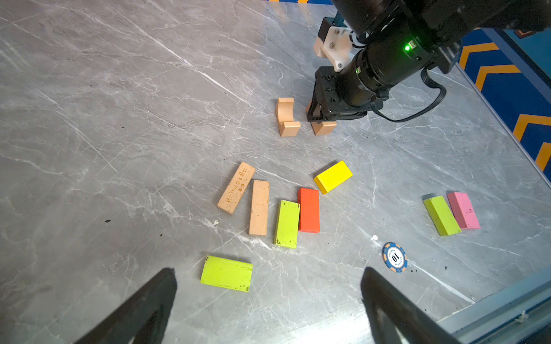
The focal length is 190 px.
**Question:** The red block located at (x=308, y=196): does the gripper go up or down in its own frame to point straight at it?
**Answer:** down

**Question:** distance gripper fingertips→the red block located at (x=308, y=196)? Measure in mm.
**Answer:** approx. 216 mm

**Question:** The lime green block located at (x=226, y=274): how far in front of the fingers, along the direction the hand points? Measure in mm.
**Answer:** approx. 99 mm

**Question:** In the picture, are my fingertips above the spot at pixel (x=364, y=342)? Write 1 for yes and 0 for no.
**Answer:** 1

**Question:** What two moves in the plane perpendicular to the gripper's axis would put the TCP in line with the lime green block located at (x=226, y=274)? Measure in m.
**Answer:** 0.050 m left, then 0.130 m down

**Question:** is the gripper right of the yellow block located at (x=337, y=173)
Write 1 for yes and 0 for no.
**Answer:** 0

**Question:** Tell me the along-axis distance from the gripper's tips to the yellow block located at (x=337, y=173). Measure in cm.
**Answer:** approx. 22.3 cm

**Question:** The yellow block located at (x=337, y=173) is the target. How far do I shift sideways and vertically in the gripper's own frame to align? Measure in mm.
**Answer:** 119 mm right, then 65 mm down

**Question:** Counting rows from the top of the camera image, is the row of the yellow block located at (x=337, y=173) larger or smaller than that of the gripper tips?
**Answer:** smaller

